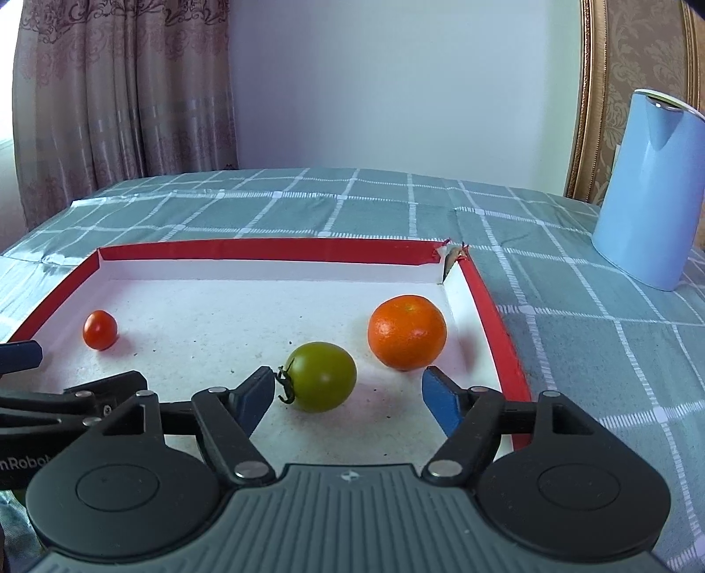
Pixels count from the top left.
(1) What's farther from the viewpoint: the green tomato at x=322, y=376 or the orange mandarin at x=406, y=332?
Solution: The orange mandarin is more distant.
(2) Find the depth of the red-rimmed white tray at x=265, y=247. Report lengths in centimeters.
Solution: Its depth is about 24.7 cm.
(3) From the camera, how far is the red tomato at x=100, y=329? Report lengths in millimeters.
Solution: I'd estimate 174 mm.
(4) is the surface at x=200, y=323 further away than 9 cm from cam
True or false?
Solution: True.
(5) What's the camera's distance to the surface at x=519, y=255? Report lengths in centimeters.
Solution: 30.2 cm.
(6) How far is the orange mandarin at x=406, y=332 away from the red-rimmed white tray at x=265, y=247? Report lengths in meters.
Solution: Somewhere around 0.135 m.
